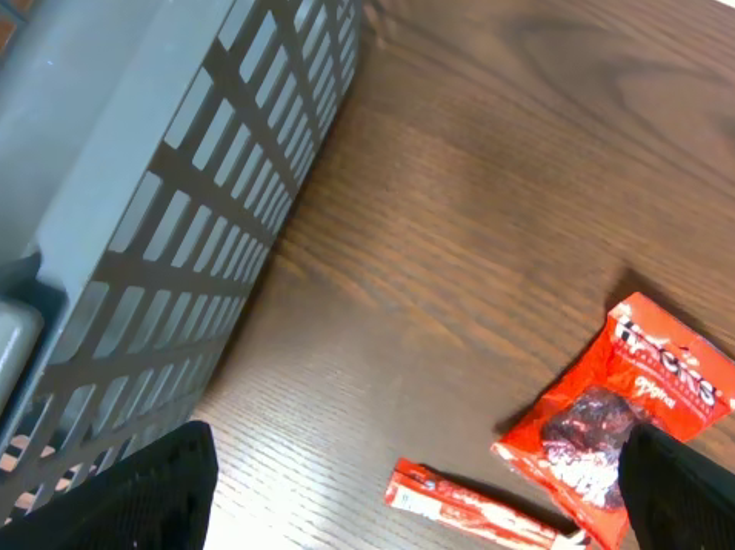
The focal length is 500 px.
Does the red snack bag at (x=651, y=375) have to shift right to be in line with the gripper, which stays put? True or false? False.
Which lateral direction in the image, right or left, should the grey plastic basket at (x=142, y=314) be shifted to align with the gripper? Right.
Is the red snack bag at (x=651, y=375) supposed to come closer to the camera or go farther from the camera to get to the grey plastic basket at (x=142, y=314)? Closer.
